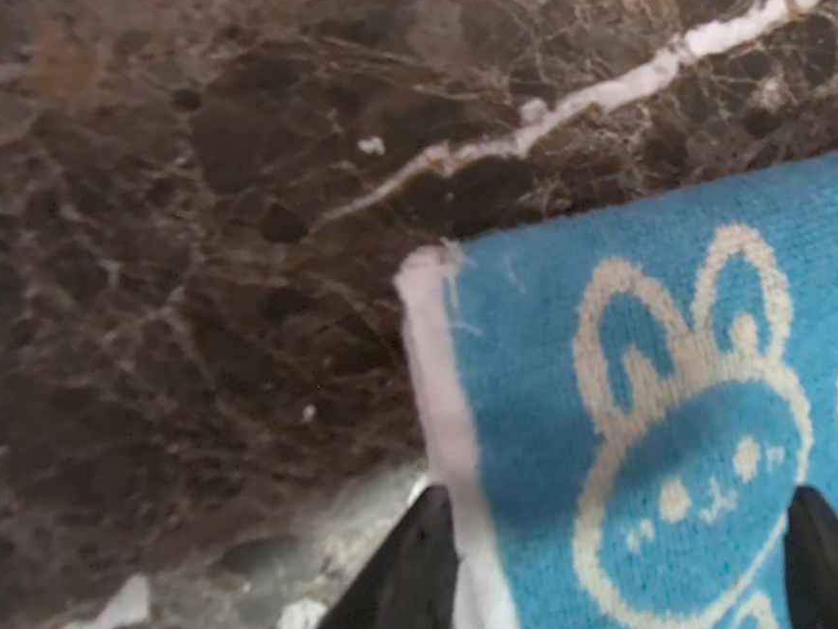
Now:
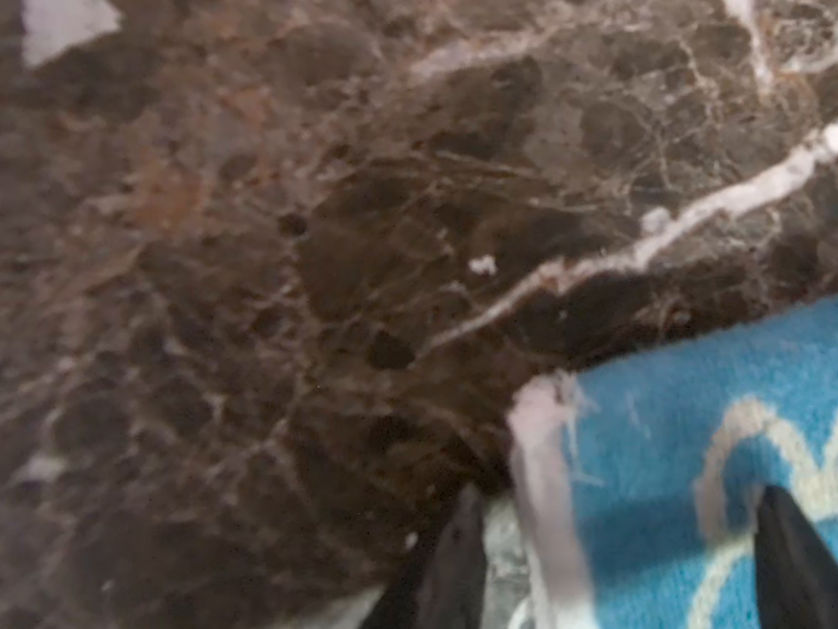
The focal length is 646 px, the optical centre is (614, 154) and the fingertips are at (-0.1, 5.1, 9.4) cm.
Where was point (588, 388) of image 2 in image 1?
[468, 251]
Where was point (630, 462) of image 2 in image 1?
[507, 316]
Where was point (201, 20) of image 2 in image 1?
out of view
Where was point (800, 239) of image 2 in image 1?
[669, 134]
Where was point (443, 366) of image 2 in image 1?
[335, 241]
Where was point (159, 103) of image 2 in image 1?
out of view
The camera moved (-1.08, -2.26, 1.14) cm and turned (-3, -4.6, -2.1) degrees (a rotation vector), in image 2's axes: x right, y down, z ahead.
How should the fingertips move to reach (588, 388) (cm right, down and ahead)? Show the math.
Same point in image 1: (468, 251)
Lens distortion: small
Corrected for the turn = (468, 251) rotated by (3, 4.6, 2.1) degrees = (520, 211)
Shift in y = 211 - 388 = -177 px
Pixels from centre = 211 - 154 = 57 px
Depth = (focal length * move down - pixels from centre * move ahead) / shift = (646 * (-2.26) - 57 * 1.14) / (-177) = (-1459.96 - 64.98) / (-177) = -1524.94 / (-177) = 8.6 cm
Right of the camera ~ -0.3 cm
Down from the camera ~ 2.9 cm
Offset = (right, down, depth) - fingertips = (-0.3, 2.9, 8.6) - (-0.1, 5.1, 9.4) = (-0.2, -2.2, -0.8) cm
Would closing now pinch that exact spot? no
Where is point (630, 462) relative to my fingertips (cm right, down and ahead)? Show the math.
Same point in image 1: (507, 316)
Lens distortion: small
Corrected for the turn = (507, 316) rotated by (3, 4.6, 2.1) degrees = (556, 276)
Shift in y = 276 - 462 = -186 px
Pixels from centre = 276 - 154 = 122 px
Depth = (focal length * move down - pixels from centre * move ahead) / shift = (646 * (-2.26) - 122 * 1.14) / (-186) = (-1459.96 - 139.08) / (-186) = -1599.04 / (-186) = 8.6 cm
Right of the camera ~ 0.2 cm
Down from the camera ~ 3.8 cm
Offset = (right, down, depth) - fingertips = (0.2, 3.8, 8.6) - (-0.1, 5.1, 9.4) = (0.3, -1.3, -0.8) cm
Would closing now pinch that exact spot? maybe
